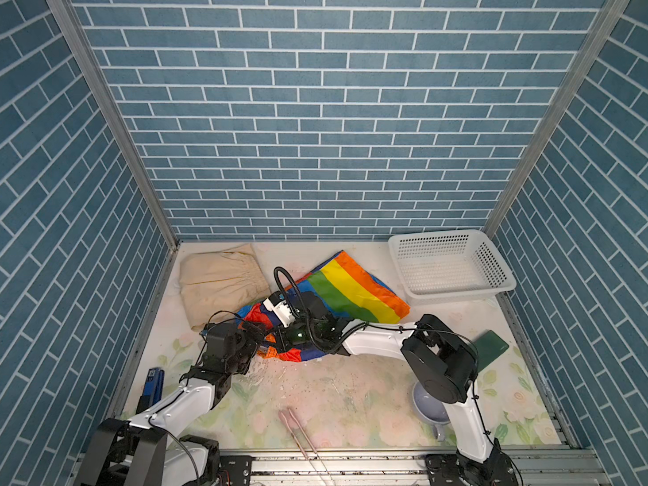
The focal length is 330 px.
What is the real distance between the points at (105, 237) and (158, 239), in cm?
32.3
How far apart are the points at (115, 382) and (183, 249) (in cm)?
50.3
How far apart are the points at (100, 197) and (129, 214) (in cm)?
13.9
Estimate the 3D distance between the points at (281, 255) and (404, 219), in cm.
47.4
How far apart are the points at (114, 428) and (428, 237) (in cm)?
101.7
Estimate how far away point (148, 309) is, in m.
1.104
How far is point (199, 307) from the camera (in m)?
1.014
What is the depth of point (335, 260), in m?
1.145
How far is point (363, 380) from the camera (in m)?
0.901
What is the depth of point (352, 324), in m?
0.710
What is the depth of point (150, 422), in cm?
46.7
